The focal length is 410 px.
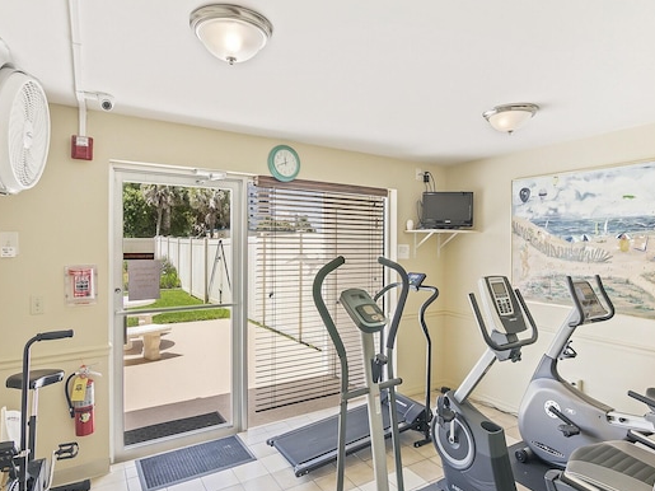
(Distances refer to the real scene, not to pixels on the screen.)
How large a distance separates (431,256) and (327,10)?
3.16 metres

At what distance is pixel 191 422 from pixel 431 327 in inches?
98.0

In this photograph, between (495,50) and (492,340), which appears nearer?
(495,50)

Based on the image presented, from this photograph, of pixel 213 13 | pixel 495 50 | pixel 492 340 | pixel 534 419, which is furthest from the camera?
pixel 534 419

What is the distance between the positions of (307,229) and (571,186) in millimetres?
2202

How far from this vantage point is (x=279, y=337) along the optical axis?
11.8 feet

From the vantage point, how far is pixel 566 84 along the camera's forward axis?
2174 mm

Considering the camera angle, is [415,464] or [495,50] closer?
[495,50]

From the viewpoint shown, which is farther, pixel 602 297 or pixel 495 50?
pixel 602 297

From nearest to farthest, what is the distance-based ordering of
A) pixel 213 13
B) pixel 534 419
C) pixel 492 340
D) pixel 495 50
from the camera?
pixel 213 13
pixel 495 50
pixel 492 340
pixel 534 419

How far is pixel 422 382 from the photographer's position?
14.0ft

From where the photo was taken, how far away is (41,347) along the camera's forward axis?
2.50 meters

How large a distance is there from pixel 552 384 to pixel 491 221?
166 cm

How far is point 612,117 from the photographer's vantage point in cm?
271

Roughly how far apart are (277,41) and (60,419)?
2.58 meters

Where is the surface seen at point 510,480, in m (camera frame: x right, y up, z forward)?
(0.94, -1.21, 2.07)

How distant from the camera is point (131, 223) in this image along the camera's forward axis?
2.89 meters

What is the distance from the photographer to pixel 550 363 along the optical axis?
2.78 metres

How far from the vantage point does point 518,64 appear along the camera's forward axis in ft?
6.36

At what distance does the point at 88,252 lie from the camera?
104 inches

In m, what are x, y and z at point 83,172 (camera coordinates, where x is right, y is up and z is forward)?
(-1.57, 0.47, 2.61)

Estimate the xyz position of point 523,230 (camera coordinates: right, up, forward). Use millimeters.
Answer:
(1738, 130, 3601)

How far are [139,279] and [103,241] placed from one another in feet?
1.23
